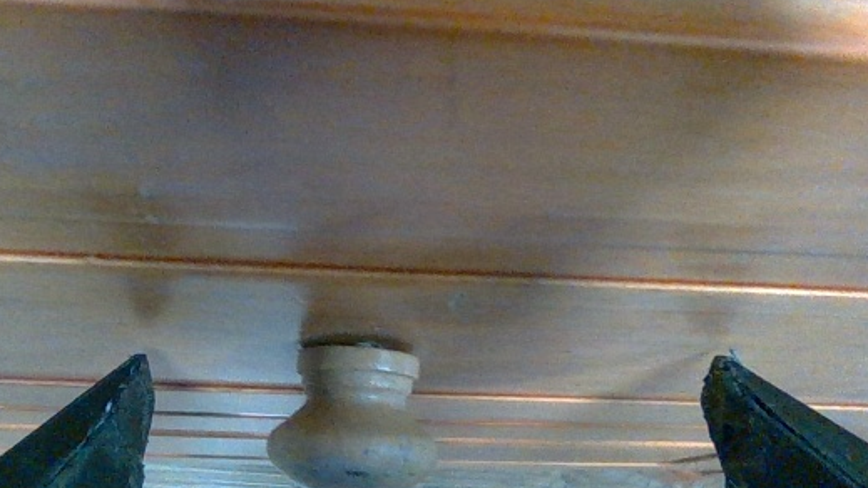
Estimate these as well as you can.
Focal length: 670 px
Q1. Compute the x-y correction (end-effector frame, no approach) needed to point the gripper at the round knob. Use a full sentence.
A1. To center the round knob on the tool axis, the gripper moves 1.0 centimeters left and 0.0 centimeters down.

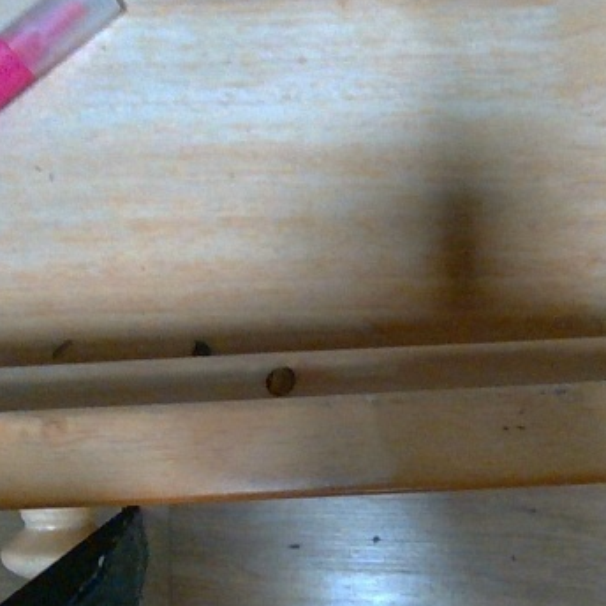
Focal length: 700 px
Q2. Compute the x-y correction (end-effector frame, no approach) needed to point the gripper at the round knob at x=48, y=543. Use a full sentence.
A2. To center the round knob at x=48, y=543 on the tool axis, the gripper moves 8.1 centimeters left and 4.7 centimeters down.

